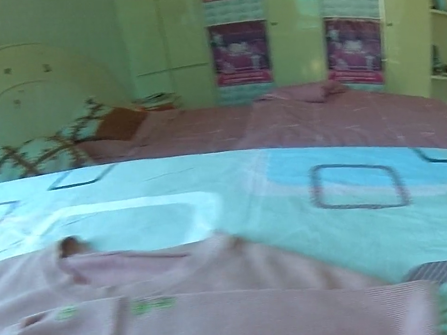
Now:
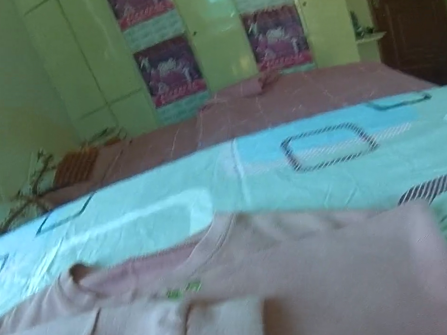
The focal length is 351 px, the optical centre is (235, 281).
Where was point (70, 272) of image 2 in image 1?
[62, 244]
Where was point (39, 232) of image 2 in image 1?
[52, 188]
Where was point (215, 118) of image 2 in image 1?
[269, 114]
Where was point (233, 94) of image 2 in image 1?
[293, 95]
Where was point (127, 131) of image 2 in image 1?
[182, 101]
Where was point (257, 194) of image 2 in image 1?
[265, 219]
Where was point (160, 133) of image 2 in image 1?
[212, 112]
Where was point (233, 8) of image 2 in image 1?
[318, 9]
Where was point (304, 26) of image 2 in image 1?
[384, 46]
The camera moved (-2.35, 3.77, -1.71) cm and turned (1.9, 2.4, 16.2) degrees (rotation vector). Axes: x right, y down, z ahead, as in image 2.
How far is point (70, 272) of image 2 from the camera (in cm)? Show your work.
Match in image 1: (62, 244)
Lens distortion: too large to triangulate
Depth ~ 34.6 cm
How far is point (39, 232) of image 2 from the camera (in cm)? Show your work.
Match in image 1: (52, 188)
Lens distortion: too large to triangulate
Depth ~ 51.2 cm
